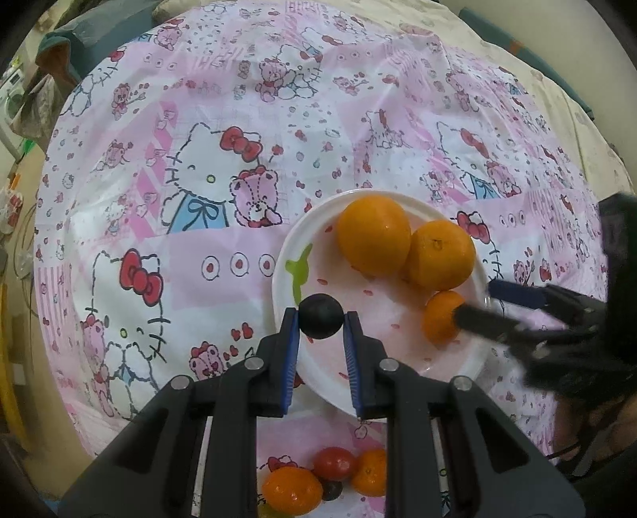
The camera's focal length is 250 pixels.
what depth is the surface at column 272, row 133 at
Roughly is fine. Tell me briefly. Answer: Close to 23 centimetres.
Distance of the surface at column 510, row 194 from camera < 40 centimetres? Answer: Yes.
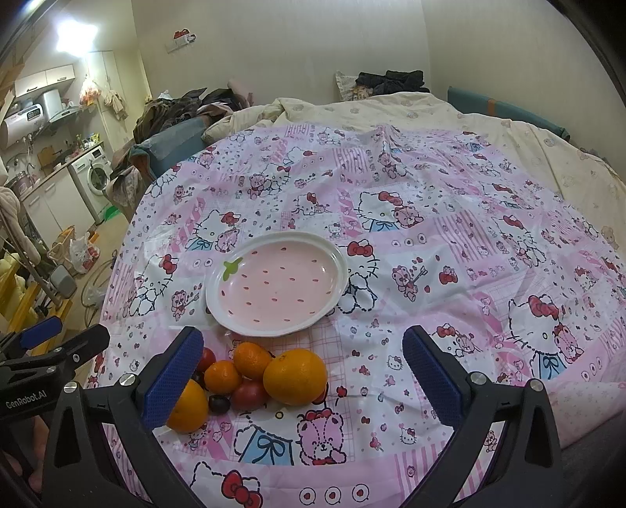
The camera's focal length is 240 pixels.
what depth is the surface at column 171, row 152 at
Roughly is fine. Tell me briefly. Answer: Close to 56 centimetres.
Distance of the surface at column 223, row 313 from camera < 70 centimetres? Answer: Yes.
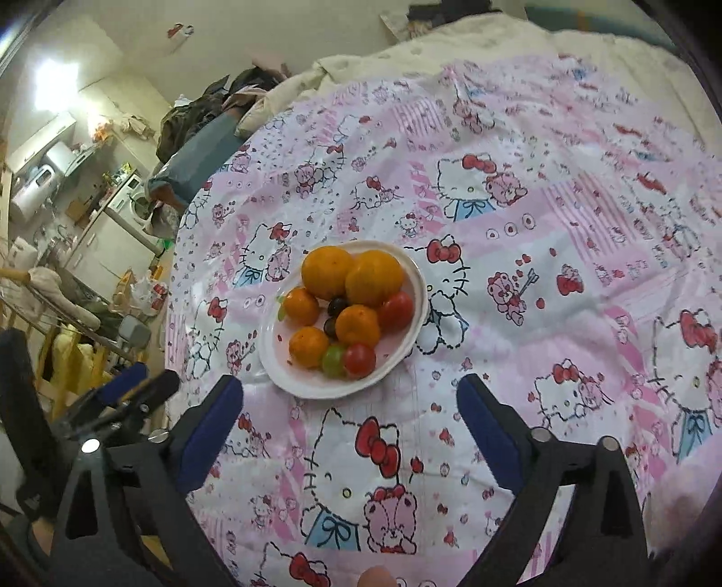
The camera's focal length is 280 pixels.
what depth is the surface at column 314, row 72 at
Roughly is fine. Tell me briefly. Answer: Close to 77 centimetres.
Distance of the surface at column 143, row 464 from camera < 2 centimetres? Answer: No.
